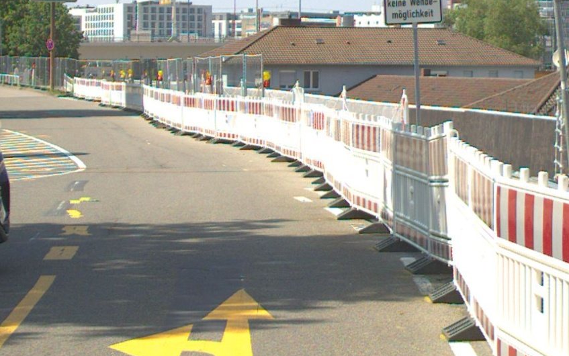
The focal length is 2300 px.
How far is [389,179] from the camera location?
22984mm

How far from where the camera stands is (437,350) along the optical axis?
1316cm

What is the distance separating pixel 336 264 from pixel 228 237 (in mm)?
3260

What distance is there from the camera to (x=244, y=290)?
16.9 metres

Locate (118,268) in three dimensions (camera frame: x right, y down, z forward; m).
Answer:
(-1.34, 0.72, 18.62)

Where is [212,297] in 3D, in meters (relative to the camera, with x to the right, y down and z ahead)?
(-0.51, 0.84, 16.31)

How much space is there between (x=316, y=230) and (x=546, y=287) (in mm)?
12144

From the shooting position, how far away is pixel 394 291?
16514 millimetres

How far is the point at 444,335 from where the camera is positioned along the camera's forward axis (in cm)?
1373

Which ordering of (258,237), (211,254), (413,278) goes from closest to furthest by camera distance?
(413,278)
(211,254)
(258,237)

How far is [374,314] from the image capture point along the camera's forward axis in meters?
14.9

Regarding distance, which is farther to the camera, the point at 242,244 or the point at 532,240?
the point at 242,244

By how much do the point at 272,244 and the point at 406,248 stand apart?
1683mm

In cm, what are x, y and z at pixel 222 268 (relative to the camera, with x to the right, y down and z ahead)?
(-50, 72, 1844)

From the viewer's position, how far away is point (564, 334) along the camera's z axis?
10.1 m

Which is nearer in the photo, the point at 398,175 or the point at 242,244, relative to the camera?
the point at 242,244

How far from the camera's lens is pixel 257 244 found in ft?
68.4

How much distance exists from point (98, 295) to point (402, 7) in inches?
289

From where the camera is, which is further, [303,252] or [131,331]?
[303,252]

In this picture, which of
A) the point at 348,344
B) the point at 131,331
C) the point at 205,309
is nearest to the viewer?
the point at 348,344

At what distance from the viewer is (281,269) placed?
60.2 feet

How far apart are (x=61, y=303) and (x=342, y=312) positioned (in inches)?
84.6

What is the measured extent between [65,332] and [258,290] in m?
2.61
